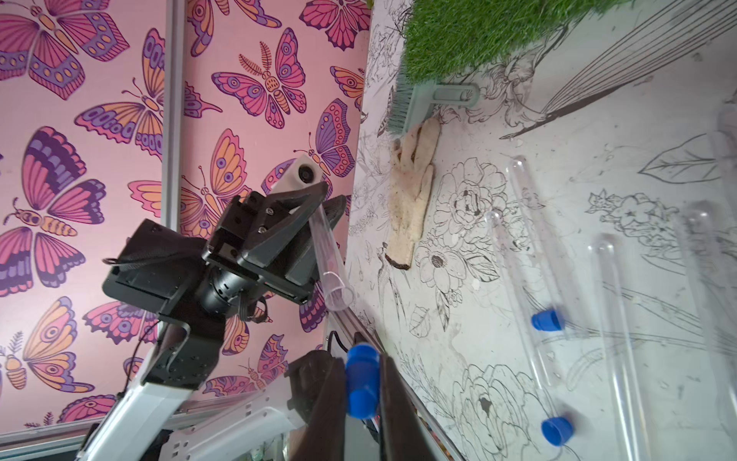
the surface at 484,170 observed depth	0.289 metres
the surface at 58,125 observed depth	0.485 metres
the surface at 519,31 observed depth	0.234 metres
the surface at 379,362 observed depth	0.090 metres
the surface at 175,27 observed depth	0.507 metres
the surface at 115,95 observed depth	0.508 metres
